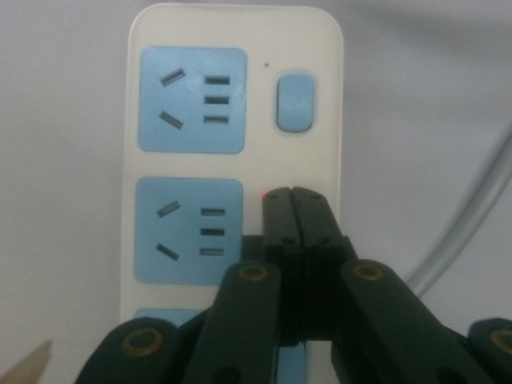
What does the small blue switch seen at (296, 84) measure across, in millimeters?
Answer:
12 millimeters
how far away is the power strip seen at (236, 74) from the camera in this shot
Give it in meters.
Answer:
0.112 meters
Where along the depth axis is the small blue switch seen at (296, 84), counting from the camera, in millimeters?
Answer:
111 millimeters
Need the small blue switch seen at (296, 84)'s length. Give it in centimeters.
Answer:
1.9 centimeters
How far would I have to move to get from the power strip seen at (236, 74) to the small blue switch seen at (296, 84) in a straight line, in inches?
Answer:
0.8 inches
